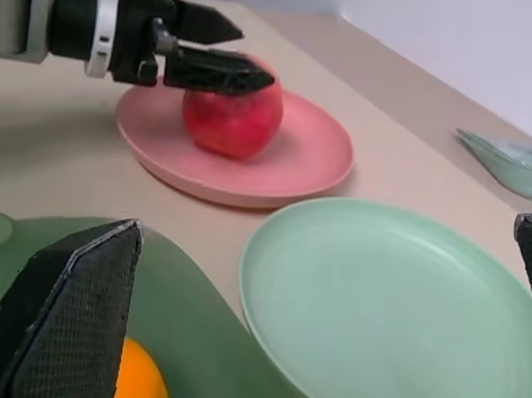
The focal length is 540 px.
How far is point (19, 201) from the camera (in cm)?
33.4
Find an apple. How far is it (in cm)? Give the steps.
Location: (230, 125)
Opposite edges: (186, 129), (282, 117)
Size in pixels = √((282 - 186)² + (129 - 117)²) = 97 px
Actual size ≈ 7.5 cm
Distance = focal length · actual size / size in pixels = 540 · 7.5 / 97 = 41.8 cm
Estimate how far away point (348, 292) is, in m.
0.34
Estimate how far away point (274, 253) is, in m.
0.35
